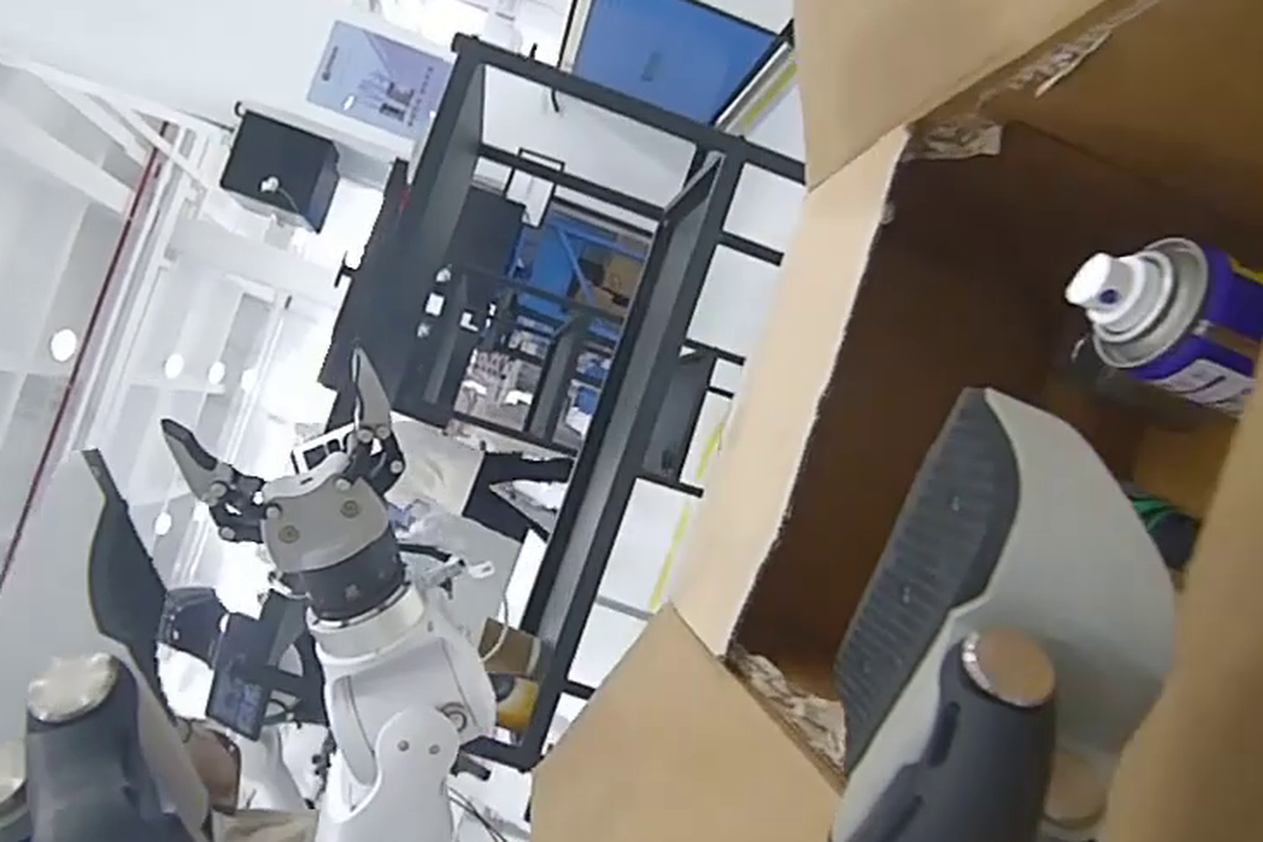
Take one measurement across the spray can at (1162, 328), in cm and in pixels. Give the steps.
Real size ≈ 4.6 cm
Endpoints: (1142, 384), (1196, 242)
Apparent size = √((1196 - 1142)² + (384 - 242)²) = 152 px
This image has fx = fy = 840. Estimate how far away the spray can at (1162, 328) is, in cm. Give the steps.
Distance from the camera = focal length · real size / apparent size = 840 · 4.6 / 152 = 25.4 cm
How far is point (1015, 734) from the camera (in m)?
0.070
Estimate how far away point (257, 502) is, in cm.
48.7
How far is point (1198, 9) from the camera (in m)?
0.203
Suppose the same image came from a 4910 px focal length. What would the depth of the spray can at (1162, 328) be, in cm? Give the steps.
Distance from the camera = focal length · real size / apparent size = 4910 · 4.6 / 152 = 148.6 cm
